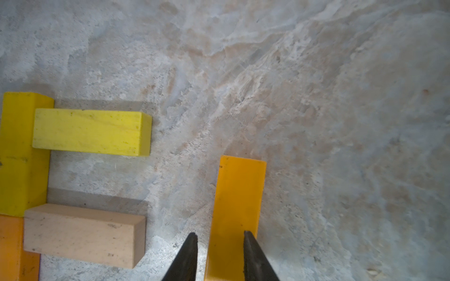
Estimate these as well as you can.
- I'm the arm. In my wrist camera, how far is the yellow block seen at [241, 172] above or below where I'm pointing?
- Around 31 mm up, I think.
- How far do you have to raise or lower the gripper, in its own frame, to point straight at the yellow side bar seen at [31, 161]?
- Around 24 mm up, I think.
- How big is the sideways gap from the hand to the yellow block seen at [241, 172], and which way?
- Roughly 14 mm right for the yellow block seen at [241, 172].
- Give the lateral move that would center the gripper on the yellow side bar seen at [31, 161].
- 148 mm left.
- What's the approach-axis offset to the yellow side bar seen at [31, 161] from the fingertips?
- 44 mm more.
